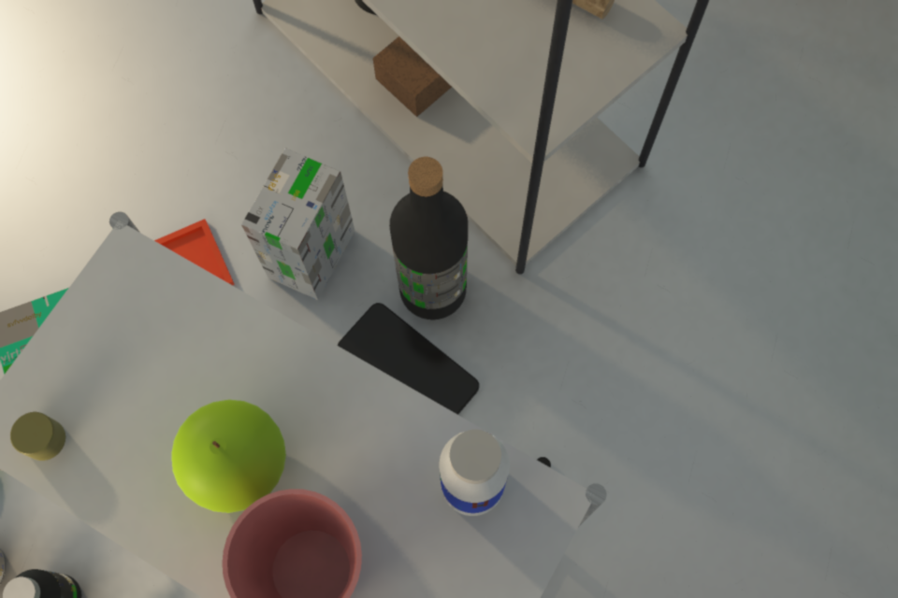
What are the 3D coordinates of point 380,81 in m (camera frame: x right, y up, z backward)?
(-0.082, 0.260, -1.246)

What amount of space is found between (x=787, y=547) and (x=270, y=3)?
0.870 m

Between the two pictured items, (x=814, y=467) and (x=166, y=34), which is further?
(x=166, y=34)

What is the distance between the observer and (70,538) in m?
1.094

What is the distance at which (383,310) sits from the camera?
3.815 ft

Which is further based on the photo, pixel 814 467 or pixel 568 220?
pixel 568 220

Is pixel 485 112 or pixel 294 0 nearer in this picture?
pixel 485 112

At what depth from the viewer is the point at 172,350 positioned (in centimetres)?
74.2

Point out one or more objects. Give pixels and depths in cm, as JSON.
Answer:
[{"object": "box", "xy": [300, 223], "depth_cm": 103.5}, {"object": "cup", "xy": [292, 548], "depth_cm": 69.4}]

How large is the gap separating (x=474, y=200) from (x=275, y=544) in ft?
1.981

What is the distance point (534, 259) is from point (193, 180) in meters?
0.410

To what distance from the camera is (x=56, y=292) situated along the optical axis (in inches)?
45.81

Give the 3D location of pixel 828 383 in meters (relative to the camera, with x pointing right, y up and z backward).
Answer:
(0.415, -0.093, -1.141)

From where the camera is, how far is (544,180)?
120.9 centimetres

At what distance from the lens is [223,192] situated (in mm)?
1220

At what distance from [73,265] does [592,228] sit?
596 millimetres

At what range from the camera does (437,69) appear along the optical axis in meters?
0.962

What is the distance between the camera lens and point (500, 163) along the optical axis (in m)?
1.217
